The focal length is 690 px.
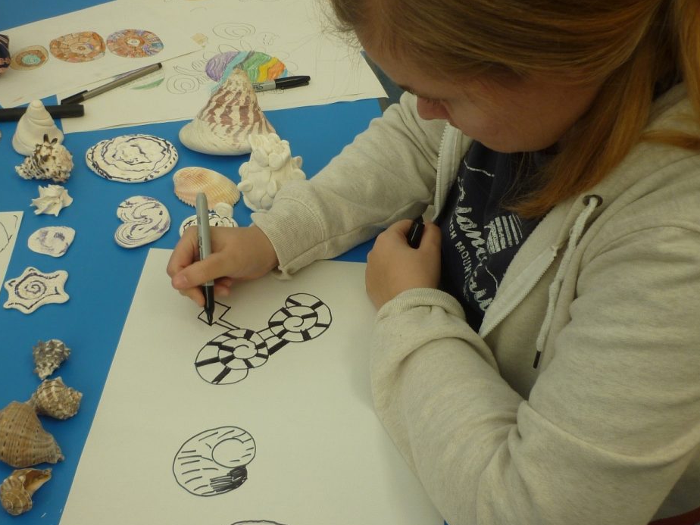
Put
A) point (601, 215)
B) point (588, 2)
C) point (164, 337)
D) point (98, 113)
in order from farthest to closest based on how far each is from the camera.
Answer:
point (98, 113) > point (164, 337) > point (601, 215) > point (588, 2)

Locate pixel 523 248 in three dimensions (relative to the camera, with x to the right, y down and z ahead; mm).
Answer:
(162, -13, 653)

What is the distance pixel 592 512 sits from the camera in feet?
1.72

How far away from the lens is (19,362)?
27.2 inches

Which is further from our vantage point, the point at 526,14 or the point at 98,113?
the point at 98,113

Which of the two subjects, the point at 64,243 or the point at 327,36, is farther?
the point at 327,36

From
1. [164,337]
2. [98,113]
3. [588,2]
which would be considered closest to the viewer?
[588,2]

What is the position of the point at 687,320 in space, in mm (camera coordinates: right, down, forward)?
(233, 40, 488)

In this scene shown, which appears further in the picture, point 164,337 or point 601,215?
point 164,337

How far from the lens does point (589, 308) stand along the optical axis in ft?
1.77

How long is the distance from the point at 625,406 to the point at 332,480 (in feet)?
0.86

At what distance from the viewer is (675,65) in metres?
0.53

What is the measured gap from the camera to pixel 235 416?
0.67 m

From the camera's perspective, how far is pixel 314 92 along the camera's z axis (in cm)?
107

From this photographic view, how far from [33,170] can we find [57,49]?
33 cm

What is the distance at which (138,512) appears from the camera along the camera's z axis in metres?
0.59

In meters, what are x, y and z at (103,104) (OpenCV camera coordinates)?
(-0.37, -0.23, 1.00)

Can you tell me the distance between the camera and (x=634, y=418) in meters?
0.50

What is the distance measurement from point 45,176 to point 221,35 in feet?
1.43

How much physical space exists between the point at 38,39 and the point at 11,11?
126 mm

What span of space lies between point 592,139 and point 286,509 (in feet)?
1.32

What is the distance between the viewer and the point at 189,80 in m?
1.06

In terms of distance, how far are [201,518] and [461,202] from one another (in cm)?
44
